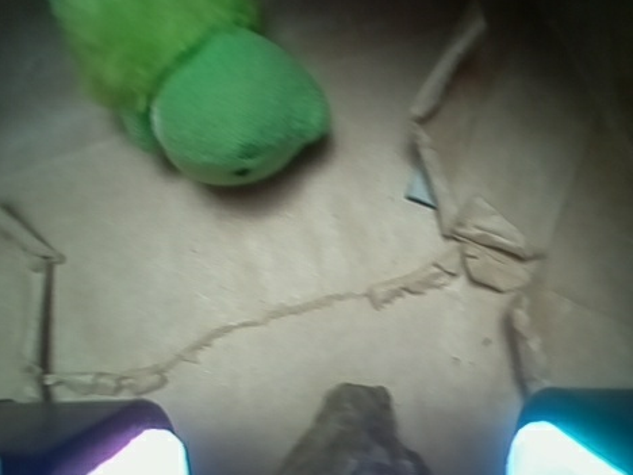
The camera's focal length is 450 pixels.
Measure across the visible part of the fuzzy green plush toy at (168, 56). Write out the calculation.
Physical size ≈ 4.0 cm
Edges: (100, 102), (253, 0)
Size in pixels = sqrt((253 - 100)^2 + (102 - 0)^2) = 184 px
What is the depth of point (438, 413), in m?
0.10
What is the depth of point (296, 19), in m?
0.12
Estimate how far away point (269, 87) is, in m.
0.09
